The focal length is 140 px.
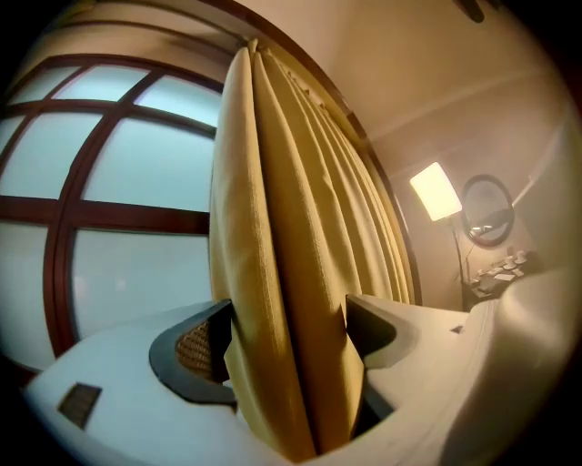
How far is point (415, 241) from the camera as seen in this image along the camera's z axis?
3.174 ft

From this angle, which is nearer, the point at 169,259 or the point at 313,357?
the point at 313,357

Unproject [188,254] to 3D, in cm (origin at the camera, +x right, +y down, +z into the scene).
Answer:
(-16.7, 4.0, 19.6)

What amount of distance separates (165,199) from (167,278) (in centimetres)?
13.2

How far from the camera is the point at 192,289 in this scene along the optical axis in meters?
0.183

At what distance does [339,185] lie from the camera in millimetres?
245

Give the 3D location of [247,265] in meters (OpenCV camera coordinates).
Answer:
(-0.028, 0.024, 0.089)

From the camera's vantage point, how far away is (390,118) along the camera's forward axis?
1.184 m

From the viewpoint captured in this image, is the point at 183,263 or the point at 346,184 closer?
the point at 183,263

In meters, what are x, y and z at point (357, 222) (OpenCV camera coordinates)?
(0.126, -0.014, 0.236)

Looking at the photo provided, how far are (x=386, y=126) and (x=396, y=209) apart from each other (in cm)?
124.6

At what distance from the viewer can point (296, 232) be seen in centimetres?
10.4

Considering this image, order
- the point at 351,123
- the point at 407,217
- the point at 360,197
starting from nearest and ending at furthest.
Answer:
the point at 360,197 < the point at 351,123 < the point at 407,217

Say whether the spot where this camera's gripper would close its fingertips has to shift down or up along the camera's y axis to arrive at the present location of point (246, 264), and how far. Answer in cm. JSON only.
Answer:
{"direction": "up", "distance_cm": 3.0}

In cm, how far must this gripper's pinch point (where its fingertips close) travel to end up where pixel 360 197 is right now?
29.0

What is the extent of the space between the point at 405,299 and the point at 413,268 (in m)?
0.470

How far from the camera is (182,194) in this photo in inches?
8.33

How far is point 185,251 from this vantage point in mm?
193

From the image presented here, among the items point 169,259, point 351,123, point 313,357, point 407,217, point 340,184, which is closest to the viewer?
point 313,357

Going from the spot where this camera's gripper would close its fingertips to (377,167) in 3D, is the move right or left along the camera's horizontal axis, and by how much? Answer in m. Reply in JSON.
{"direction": "right", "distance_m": 0.837}

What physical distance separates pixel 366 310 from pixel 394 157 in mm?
1973

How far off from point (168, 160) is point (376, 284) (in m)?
0.459

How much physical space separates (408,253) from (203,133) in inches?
56.91

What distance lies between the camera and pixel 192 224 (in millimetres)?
213

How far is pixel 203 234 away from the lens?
22.2 cm

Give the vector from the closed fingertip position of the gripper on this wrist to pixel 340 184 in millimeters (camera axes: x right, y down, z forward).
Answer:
(90, -142, 137)

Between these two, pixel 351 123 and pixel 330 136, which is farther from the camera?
pixel 351 123
